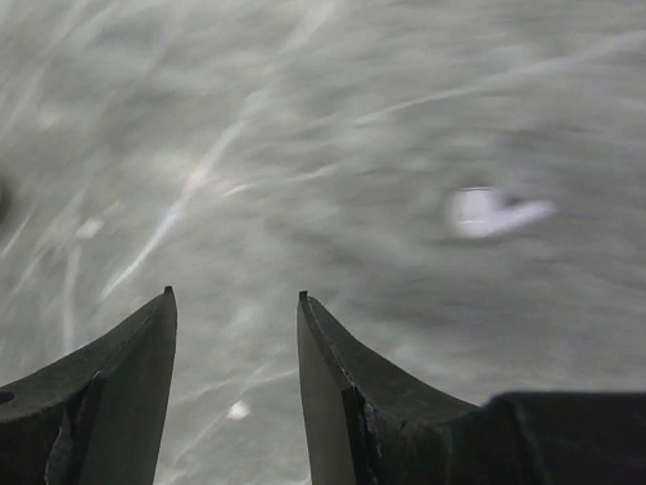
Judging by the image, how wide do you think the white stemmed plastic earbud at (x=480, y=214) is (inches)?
Best guess: 0.6 inches.
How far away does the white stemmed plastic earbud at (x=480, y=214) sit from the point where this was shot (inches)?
7.2 inches from the camera.
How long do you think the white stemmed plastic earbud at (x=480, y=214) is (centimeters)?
It's about 3.5 centimeters long.
